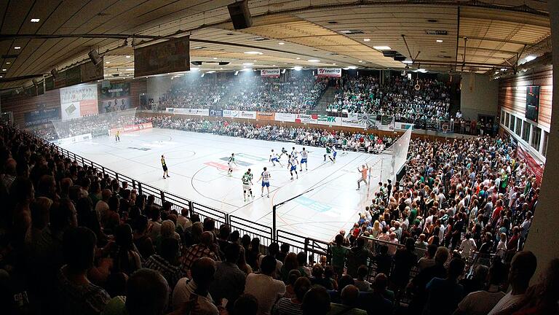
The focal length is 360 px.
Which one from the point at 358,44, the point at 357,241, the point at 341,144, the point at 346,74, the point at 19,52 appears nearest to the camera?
the point at 357,241

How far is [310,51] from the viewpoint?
681 inches

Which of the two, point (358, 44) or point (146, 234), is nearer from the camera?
point (146, 234)

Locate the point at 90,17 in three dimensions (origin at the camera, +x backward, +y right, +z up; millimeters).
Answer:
(-7836, -4124, 3043)

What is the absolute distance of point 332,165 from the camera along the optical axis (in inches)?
986

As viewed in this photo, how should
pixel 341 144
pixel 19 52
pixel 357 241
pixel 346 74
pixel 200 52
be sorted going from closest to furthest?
pixel 357 241 < pixel 19 52 < pixel 200 52 < pixel 341 144 < pixel 346 74

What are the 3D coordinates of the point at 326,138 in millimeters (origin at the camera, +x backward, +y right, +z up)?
(-32969, 4313, 1772)

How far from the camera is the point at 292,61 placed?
26062 mm

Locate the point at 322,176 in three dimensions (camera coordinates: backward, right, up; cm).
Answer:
(-2191, 264, -118)

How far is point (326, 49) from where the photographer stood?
16109 mm

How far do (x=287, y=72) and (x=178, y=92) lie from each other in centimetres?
1903

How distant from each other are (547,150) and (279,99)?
40.4 m

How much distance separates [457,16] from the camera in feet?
24.7

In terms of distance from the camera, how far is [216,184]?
2020cm

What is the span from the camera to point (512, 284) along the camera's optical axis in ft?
8.59

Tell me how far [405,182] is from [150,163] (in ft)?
60.3

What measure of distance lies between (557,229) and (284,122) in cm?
3570

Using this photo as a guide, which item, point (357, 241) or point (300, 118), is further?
point (300, 118)

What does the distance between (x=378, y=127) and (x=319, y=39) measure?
778 inches

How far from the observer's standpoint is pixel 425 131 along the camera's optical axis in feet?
91.9

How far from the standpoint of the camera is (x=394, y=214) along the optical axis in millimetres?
11102

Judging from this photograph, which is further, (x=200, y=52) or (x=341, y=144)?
(x=341, y=144)

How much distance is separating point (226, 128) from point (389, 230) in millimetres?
34054
